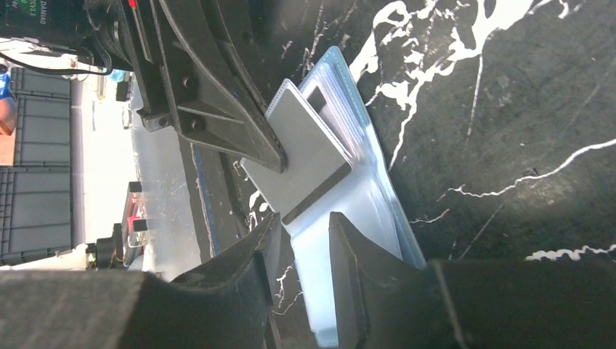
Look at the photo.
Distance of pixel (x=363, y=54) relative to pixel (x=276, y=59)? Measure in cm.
9.5
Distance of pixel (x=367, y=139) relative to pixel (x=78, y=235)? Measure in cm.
234.8
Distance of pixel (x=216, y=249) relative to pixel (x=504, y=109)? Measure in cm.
32.8
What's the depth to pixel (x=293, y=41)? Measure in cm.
22.5
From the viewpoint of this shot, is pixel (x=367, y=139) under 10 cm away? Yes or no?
no
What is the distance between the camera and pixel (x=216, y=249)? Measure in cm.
36.6
